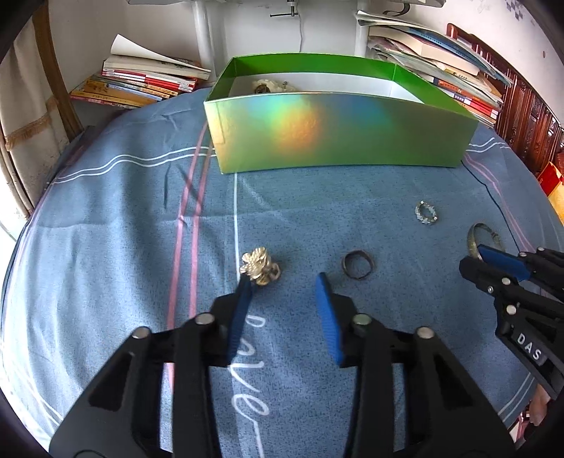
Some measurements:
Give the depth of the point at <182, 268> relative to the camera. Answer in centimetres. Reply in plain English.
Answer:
Judging by eye, the point at <182, 268> is 13.6 cm from the camera.
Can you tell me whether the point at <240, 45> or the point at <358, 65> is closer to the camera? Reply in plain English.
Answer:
The nearer to the camera, of the point at <240, 45> and the point at <358, 65>, is the point at <358, 65>.
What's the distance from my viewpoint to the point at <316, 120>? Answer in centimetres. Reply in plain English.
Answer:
Looking through the camera, the point at <316, 120> is about 15.1 cm away.
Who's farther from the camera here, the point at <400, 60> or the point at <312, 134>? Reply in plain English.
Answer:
Of the point at <400, 60> and the point at <312, 134>, the more distant from the viewpoint is the point at <400, 60>.
